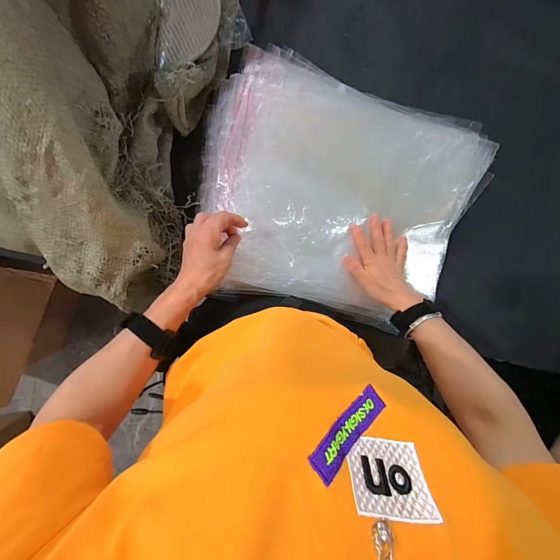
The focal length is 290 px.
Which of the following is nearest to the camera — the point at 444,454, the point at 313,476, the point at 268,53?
the point at 313,476

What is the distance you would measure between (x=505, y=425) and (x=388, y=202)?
0.344 metres

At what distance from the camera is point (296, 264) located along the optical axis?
44.6 centimetres

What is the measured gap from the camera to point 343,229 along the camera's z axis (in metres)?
0.475

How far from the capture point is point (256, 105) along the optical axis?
0.422 m

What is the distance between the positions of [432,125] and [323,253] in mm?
259

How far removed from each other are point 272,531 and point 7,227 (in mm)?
422

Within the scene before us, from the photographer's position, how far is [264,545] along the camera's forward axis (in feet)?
0.373

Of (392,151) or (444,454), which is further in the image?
(392,151)

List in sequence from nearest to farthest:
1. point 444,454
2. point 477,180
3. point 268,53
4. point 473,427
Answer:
point 444,454
point 473,427
point 268,53
point 477,180

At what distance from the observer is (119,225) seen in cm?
33.1

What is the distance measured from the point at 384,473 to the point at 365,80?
57.8 centimetres

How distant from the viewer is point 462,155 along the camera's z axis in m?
0.444

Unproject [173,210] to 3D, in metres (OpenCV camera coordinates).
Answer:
(-0.164, -0.107, 0.440)

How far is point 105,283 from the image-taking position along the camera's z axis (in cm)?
35.2

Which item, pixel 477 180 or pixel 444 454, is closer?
pixel 444 454

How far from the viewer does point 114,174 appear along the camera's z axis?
0.380m

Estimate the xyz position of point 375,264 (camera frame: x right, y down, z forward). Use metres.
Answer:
(0.157, -0.025, 0.468)

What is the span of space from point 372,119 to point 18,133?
0.437 m

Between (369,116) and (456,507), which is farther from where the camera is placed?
(369,116)

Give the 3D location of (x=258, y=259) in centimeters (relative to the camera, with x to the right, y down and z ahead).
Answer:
(-3.3, -3.2, 43.7)

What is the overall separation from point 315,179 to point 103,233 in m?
0.309

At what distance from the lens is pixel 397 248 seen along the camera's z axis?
0.501 m
